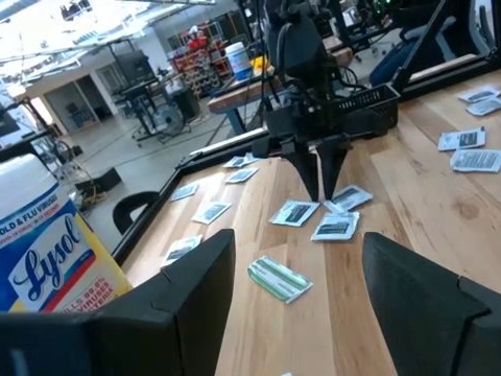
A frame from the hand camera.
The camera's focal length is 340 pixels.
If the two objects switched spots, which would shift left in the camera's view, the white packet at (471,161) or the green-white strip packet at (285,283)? the white packet
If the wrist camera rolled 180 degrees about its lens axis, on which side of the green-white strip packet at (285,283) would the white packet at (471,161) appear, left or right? left
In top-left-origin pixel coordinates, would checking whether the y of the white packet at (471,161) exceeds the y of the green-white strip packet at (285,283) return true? no
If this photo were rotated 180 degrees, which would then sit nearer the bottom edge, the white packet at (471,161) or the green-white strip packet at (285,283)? the white packet
